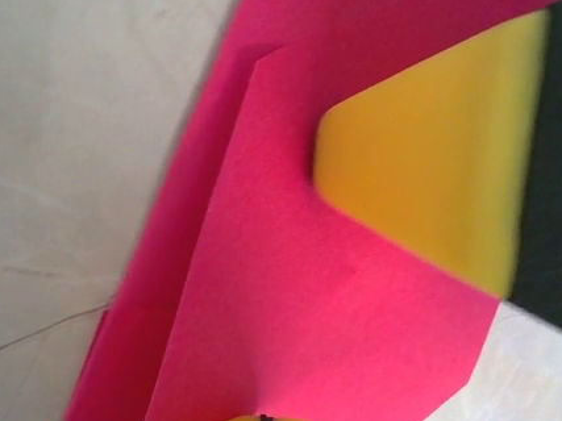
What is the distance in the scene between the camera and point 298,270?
98 millimetres

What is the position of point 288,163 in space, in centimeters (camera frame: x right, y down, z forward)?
(0.1, -0.8, 9.2)

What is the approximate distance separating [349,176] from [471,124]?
0.074 feet

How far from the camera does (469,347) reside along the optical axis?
0.449ft

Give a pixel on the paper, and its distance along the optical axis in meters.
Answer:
(283, 301), 0.097 meters

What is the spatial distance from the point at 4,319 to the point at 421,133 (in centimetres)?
6.5

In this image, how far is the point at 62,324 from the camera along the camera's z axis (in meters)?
0.077

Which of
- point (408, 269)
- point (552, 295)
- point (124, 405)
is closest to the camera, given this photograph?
point (552, 295)

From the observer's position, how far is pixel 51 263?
74 mm

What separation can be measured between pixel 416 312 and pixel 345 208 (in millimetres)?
47

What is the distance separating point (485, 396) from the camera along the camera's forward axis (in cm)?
14.8

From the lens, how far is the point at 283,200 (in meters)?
0.093

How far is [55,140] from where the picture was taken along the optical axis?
0.071 m

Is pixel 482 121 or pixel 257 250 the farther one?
pixel 257 250

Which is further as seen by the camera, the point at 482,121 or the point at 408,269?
the point at 408,269

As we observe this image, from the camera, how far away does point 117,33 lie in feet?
0.239

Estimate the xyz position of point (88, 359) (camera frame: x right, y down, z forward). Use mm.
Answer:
(-31, 24, 80)
